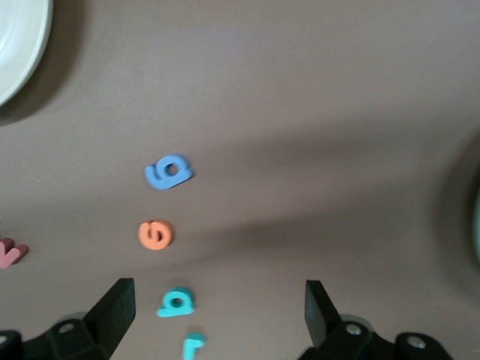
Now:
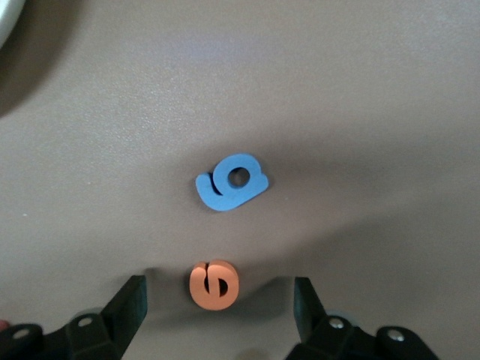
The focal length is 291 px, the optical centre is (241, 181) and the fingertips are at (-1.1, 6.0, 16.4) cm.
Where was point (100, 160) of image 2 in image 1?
[87, 150]
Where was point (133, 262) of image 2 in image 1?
[105, 215]
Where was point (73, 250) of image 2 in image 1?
[68, 205]
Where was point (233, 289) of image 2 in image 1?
[167, 238]
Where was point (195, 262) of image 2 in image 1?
[144, 219]
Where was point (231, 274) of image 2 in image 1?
[166, 229]
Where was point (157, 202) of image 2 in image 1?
[121, 180]
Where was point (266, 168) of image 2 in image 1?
[190, 165]
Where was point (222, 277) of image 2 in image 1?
[159, 230]
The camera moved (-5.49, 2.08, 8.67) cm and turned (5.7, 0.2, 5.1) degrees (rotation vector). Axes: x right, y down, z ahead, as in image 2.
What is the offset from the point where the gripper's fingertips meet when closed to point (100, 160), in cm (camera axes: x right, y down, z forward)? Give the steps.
Same point in image 1: (87, 150)
Lens distortion: small
With the camera's turn undone = (87, 150) rotated by (-5.7, -0.2, -5.1) degrees = (85, 193)
Disparity in y = 193 − 160 = 33 px
Pixels from centre = 193 − 181 = 12 px
Depth = (focal length × move down − pixels from centre × move ahead) / disparity = (291 × 2.08 − 12 × 8.67) / 33 = (605.28 − 104.04) / 33 = 501.24 / 33 = 15.2 cm
Right of the camera = (x − centre x) × depth / focal length = (100 − 241) × 15.2 / 291 = -7.4 cm
Down from the camera = (y − centre y) × depth / focal length = (160 − 181) × 15.2 / 291 = -1.1 cm
Offset = (right, down, depth) − fingertips = (-7.4, -1.1, 15.2) − (-1.1, 6.0, 16.4) = (-6.3, -7.1, -1.2) cm
Between the fingers? no
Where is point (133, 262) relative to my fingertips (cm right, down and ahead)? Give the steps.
Same point in image 1: (105, 215)
Lens distortion: small
With the camera's turn undone = (105, 215) rotated by (-5.7, -0.2, -5.1) degrees = (106, 257)
Disparity in x = 106 − 133 = -27 px
Pixels from centre = 106 − 241 = -135 px
Depth = (focal length × move right − pixels from centre × move ahead) / disparity = (291 × (-5.49) − (-135) × 8.67) / (-27) = (-1597.59 − (-1170.45)) / (-27) = -427.14 / (-27) = 15.8 cm
Right of the camera = (x − centre x) × depth / focal length = (133 − 241) × 15.8 / 291 = -5.9 cm
Down from the camera = (y − centre y) × depth / focal length = (262 − 181) × 15.8 / 291 = 4.4 cm
Offset = (right, down, depth) − fingertips = (-5.9, 4.4, 15.8) − (-1.1, 6.0, 16.4) = (-4.8, -1.6, -0.6) cm
Between the fingers? maybe
